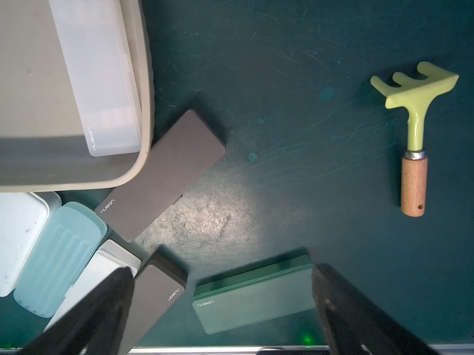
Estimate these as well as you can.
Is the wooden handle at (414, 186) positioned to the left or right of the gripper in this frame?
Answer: right
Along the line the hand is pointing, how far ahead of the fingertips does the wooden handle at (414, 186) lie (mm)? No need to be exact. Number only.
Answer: 158
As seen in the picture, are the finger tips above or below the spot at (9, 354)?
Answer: above
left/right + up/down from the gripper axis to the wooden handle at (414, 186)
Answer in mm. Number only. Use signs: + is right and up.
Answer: 248, -42
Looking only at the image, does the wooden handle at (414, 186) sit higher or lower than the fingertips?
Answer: higher
